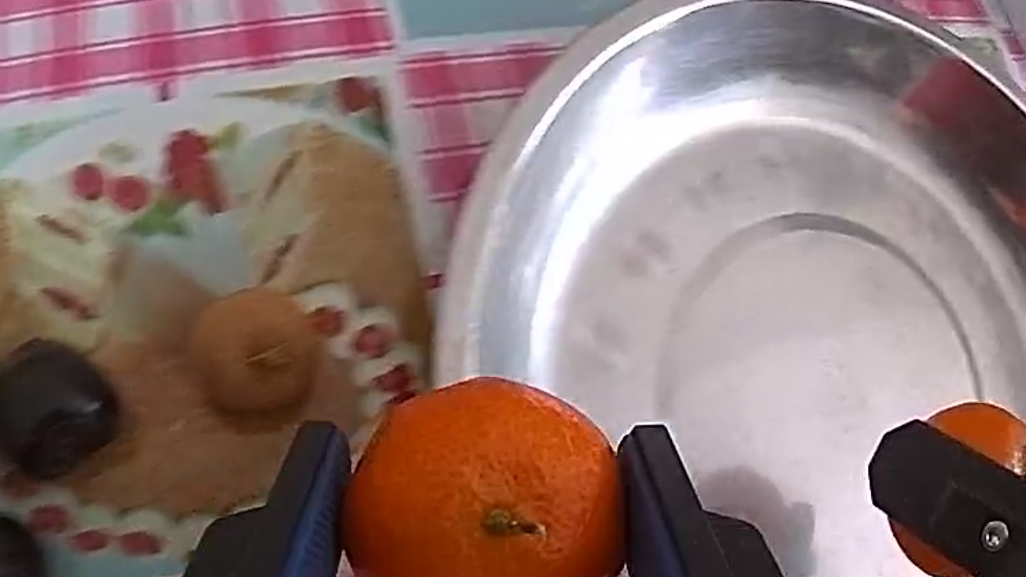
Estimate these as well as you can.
Prompt: If I want a cropped picture showing the brown fruit at (250, 350) without the orange tangerine at (483, 539), should I cut from the left or right side?
Response: right

Prompt: After swapping the positions of the brown fruit at (250, 350) and the orange tangerine at (483, 539) in an editor, which side of the orange tangerine at (483, 539) is the brown fruit at (250, 350) on, left or right?
Response: right

Prompt: In a depth map from this camera where larger values mean farther, would the orange tangerine at (483, 539) have a smaller value than the brown fruit at (250, 350)?
Response: yes

Prompt: In a top-to-bottom list of what's in the photo, would the orange tangerine at (483, 539) be placed ahead of the brown fruit at (250, 350)?
Response: no

Prompt: If you convert top-origin pixel y to y-up coordinates using y' = height - y, which has the larger y', the orange tangerine at (483, 539) or the brown fruit at (250, 350)?
Response: the brown fruit

